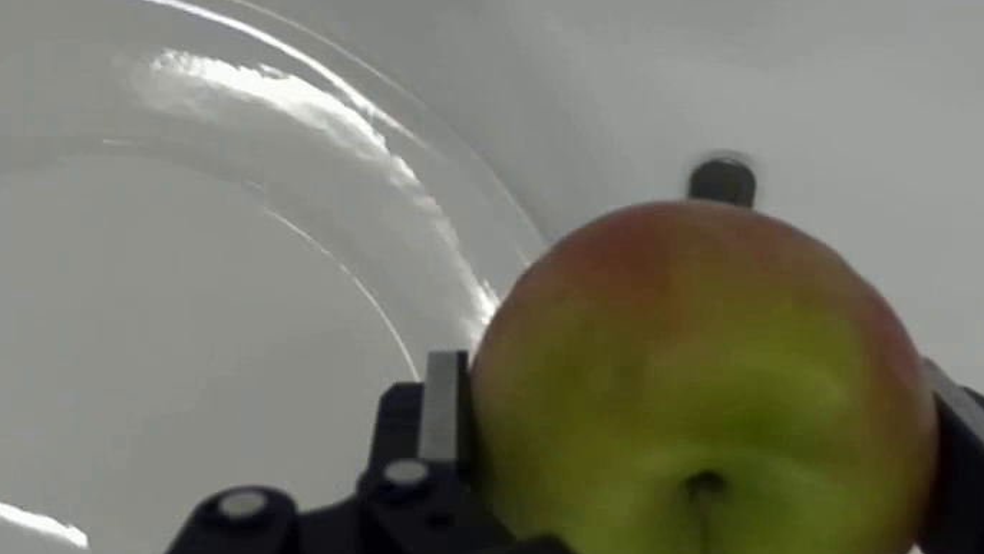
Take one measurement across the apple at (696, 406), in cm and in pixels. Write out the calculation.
Physical span ≈ 6.7 cm
Opposite edges: (513, 288), (911, 544)
Span in pixels = sqrt((911 - 513)^2 + (544 - 288)^2) = 473 px
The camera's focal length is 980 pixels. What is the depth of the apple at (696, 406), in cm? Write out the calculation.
Depth = focal length * physical span / span in pixels = 980 * 6.7 / 473 = 13.9 cm
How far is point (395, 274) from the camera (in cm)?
24.3
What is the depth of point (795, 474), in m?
0.13
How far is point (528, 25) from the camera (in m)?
0.24
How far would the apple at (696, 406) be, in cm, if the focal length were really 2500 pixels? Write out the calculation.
Depth = focal length * physical span / span in pixels = 2500 * 6.7 / 473 = 35.4 cm
